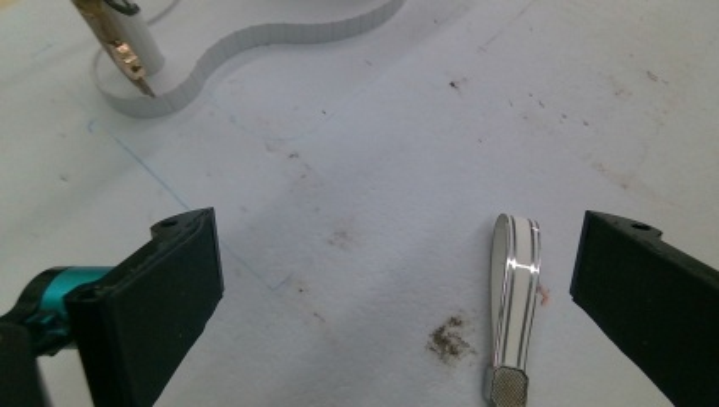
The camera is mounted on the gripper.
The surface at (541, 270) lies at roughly 7.6 in from the camera.
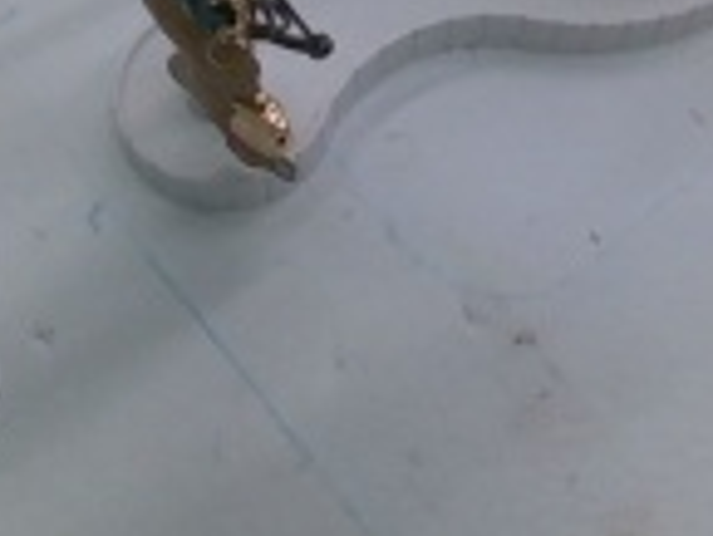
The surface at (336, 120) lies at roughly 11.5 in from the camera.
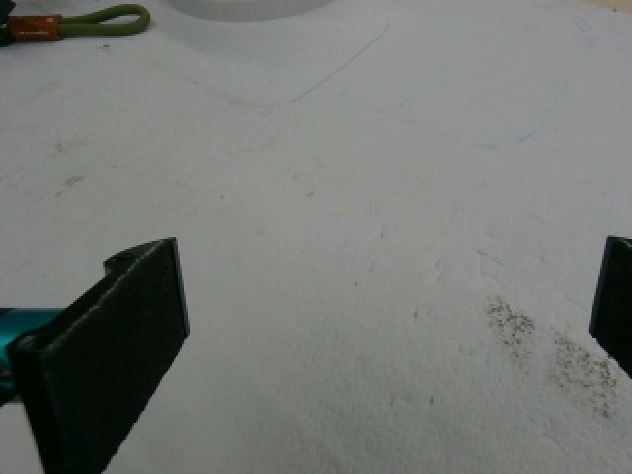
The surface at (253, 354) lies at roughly 6.5 in from the camera.
